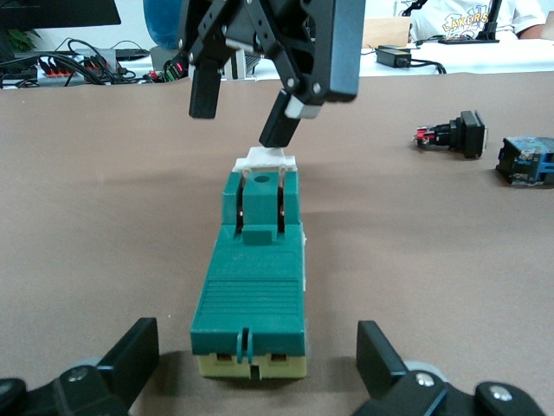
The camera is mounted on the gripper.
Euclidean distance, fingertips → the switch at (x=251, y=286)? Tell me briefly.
The separation between the fingertips and the switch at (x=251, y=286) measures 4 centimeters.
